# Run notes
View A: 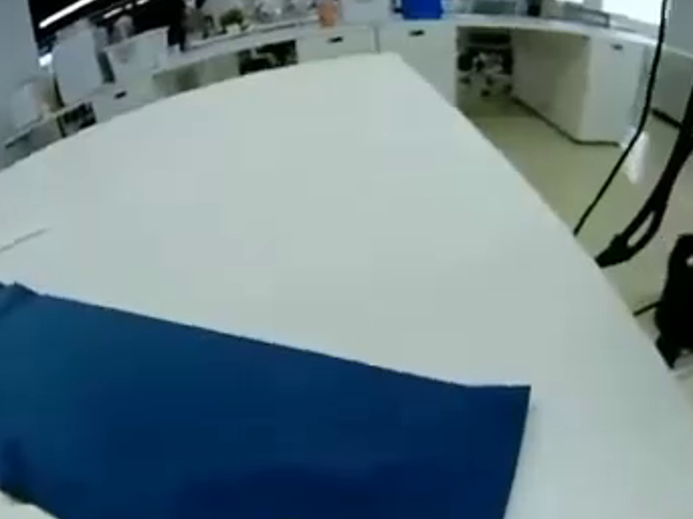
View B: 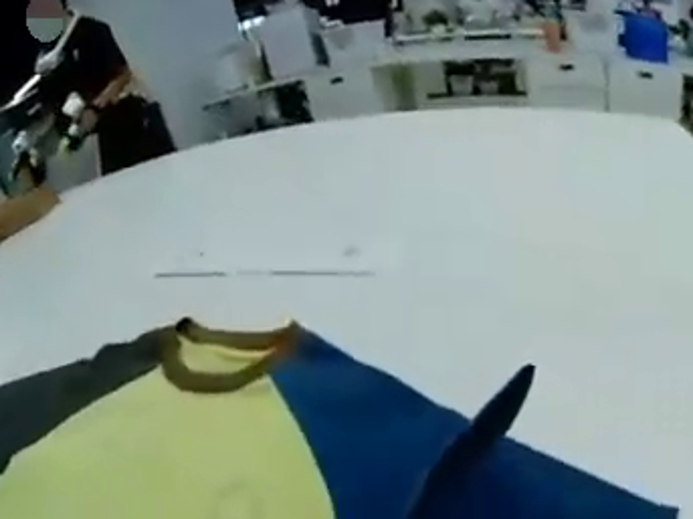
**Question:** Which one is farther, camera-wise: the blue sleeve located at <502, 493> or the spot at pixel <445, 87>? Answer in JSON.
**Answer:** {"value": "spot at pixel <445, 87>"}

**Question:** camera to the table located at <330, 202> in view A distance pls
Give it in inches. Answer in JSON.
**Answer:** {"value_in": 11.8}

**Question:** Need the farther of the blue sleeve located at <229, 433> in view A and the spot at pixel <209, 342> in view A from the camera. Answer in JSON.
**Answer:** {"value": "spot at pixel <209, 342> in view A"}

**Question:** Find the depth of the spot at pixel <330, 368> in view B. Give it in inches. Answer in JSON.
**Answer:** {"value_in": 11.0}

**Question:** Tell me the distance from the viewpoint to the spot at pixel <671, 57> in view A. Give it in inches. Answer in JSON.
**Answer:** {"value_in": 86.3}

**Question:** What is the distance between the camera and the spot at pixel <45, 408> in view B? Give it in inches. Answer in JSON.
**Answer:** {"value_in": 12.8}

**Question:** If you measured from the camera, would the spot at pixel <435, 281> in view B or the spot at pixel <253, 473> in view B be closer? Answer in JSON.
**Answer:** {"value": "spot at pixel <253, 473> in view B"}

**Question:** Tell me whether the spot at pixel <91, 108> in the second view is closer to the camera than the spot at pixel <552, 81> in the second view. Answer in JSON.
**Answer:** {"value": true}

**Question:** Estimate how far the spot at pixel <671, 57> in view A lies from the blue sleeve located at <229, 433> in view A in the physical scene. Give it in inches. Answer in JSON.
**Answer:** {"value_in": 137.4}

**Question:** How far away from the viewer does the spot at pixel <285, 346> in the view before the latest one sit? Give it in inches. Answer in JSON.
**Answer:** {"value_in": 7.3}

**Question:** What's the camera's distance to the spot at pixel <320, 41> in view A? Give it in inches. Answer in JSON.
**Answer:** {"value_in": 78.3}

